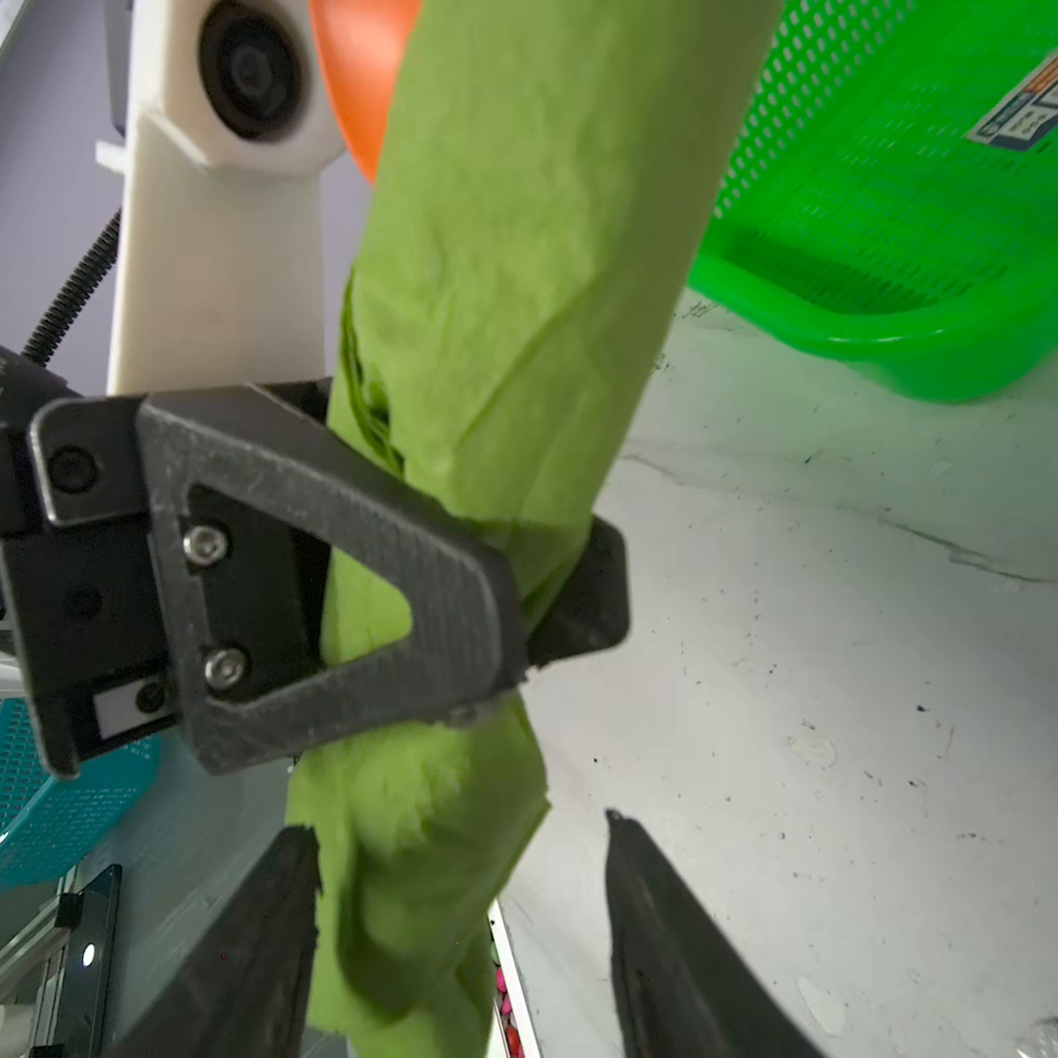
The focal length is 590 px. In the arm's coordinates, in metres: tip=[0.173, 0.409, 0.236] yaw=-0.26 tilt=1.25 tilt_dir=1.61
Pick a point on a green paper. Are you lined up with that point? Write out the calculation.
Green paper: pixel (570, 108)
Going straight down, the gripper lands at: (446, 851)
Offset right in the picture ≈ 0.064 m
Offset up in the picture ≈ 0.041 m
Picture right, in the arm's axes = (cos(yaw), sin(yaw)) = (cos(-0.26), sin(-0.26)) = (0.966, -0.257)
Picture up, in the arm's axes = (-sin(yaw), cos(yaw)) = (0.257, 0.966)
Move = offset right × picture right + offset up × picture up = 0.064 × (0.966, -0.257) + 0.041 × (0.257, 0.966) = (0.072, 0.023) m
Goal = tip + move = (0.173, 0.409) + (0.072, 0.023) = (0.245, 0.432) m
Distance to move = √(0.072² + 0.023²) = 0.076 m
Lined up (within 0.02 m)? 0.076 ≥ 0.02, so no
